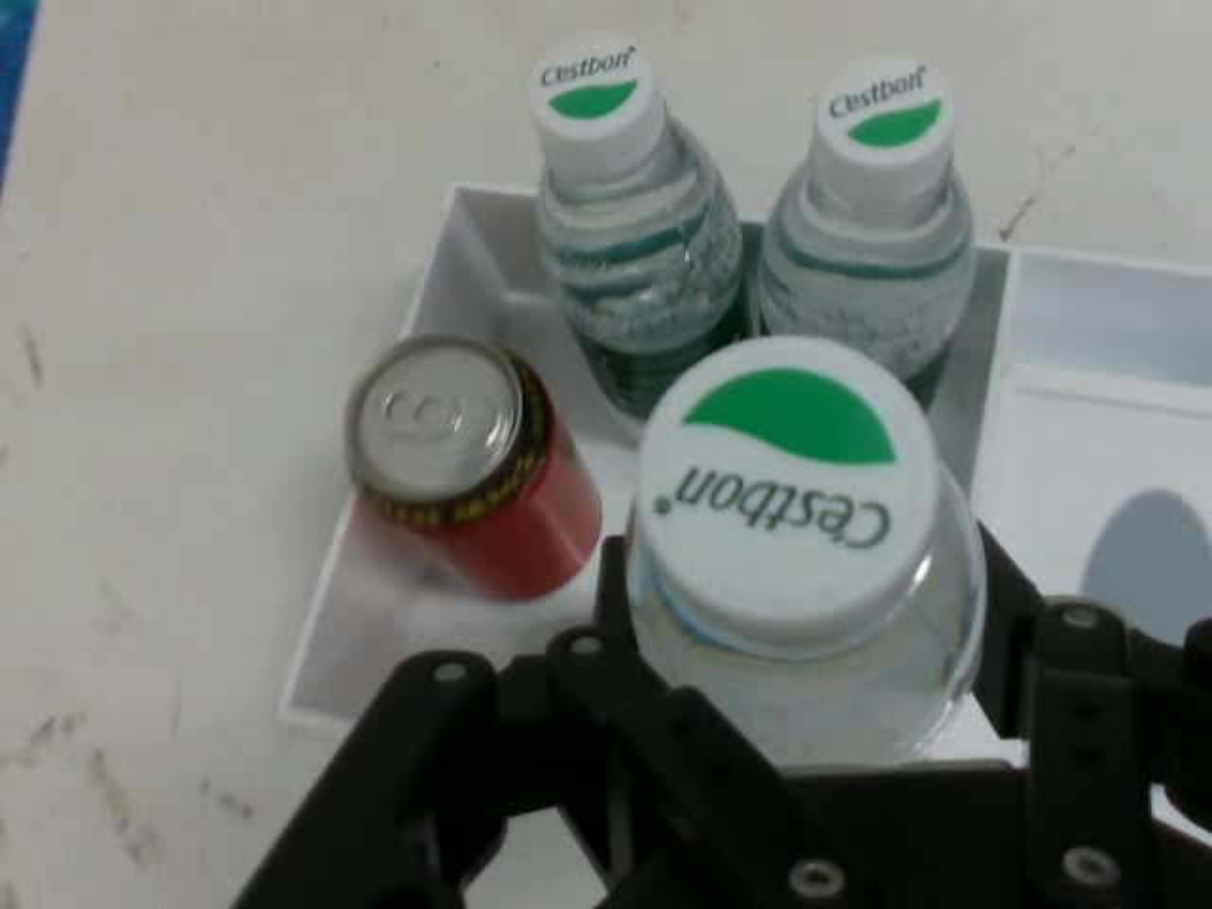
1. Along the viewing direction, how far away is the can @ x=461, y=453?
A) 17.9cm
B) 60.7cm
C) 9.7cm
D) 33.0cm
D
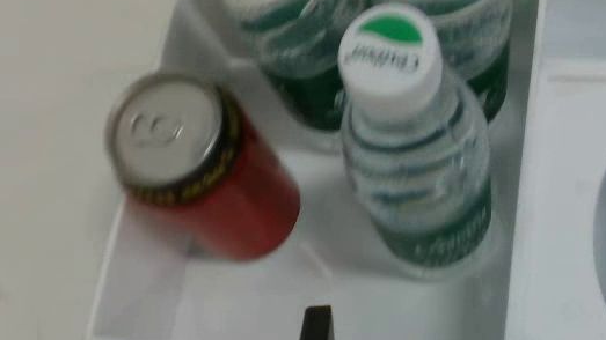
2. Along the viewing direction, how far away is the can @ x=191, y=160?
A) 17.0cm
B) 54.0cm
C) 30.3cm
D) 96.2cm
C
